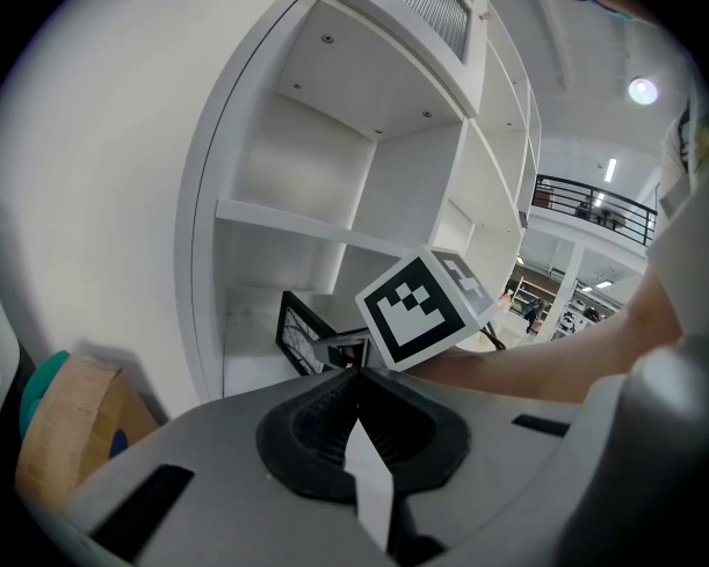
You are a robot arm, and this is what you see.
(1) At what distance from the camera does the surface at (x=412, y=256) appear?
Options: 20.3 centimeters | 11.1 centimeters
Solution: 11.1 centimeters
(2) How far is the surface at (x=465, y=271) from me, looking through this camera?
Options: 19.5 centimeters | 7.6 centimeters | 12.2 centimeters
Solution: 12.2 centimeters
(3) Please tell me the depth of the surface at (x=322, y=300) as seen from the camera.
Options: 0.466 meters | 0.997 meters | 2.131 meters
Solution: 0.466 meters
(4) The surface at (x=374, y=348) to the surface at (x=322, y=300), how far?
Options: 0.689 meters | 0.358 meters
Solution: 0.358 meters
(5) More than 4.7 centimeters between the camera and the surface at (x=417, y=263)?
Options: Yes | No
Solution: Yes
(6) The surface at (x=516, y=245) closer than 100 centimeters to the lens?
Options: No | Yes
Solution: Yes
